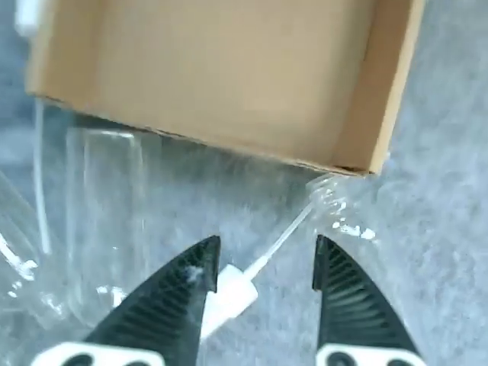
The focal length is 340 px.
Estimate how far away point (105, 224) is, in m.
0.18
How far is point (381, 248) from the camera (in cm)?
19.4
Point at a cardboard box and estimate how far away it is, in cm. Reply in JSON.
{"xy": [295, 81], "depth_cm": 18.3}
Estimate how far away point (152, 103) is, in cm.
17.9
